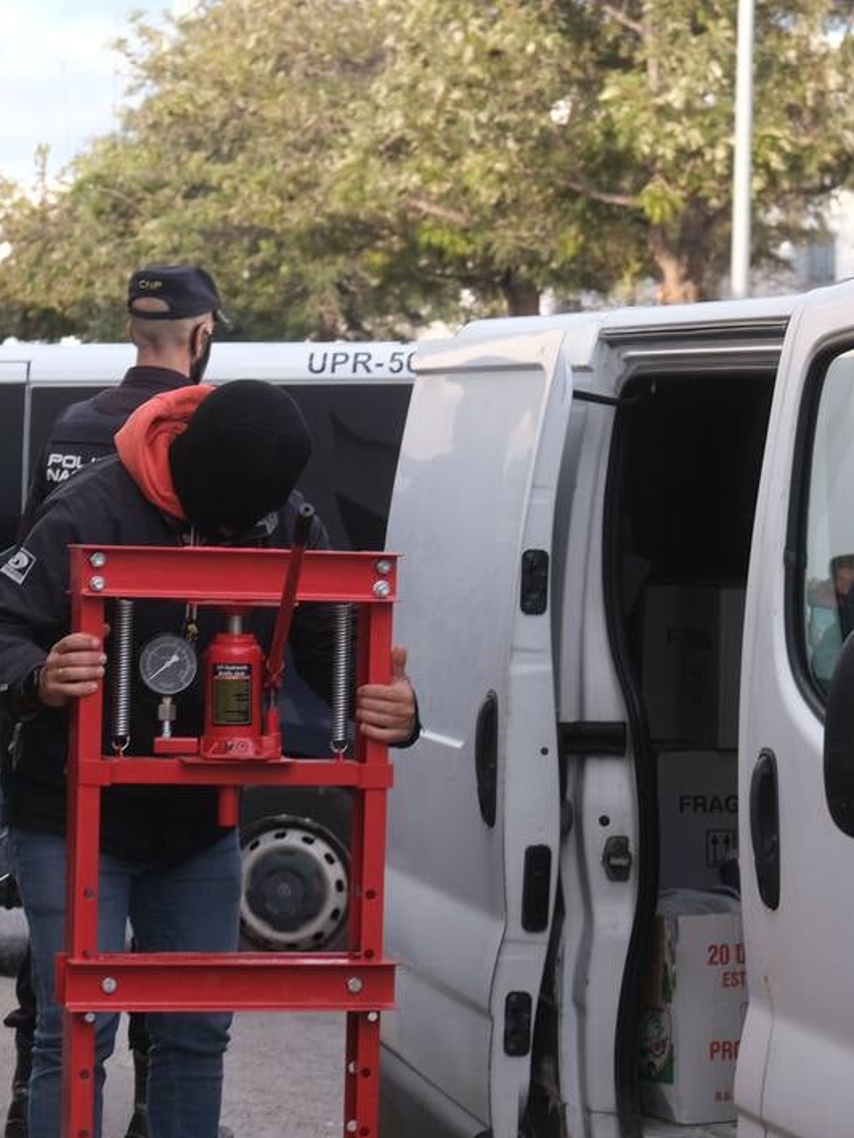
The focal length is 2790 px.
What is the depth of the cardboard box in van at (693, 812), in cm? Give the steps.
Opposite edges: (698, 751), (697, 889)
Actual span: about 28.4 cm
Span in pixels = sqrt((698 - 697)^2 + (889 - 751)^2) = 138 px
Depth = focal length * actual span / span in pixels = 2790 * 28.4 / 138 = 574.2 cm
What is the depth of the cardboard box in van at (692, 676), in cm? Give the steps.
Opposite edges: (693, 583), (685, 746)
Actual span: about 34.5 cm
Span in pixels = sqrt((693 - 685)^2 + (746 - 583)^2) = 163 px
Depth = focal length * actual span / span in pixels = 2790 * 34.5 / 163 = 590.5 cm
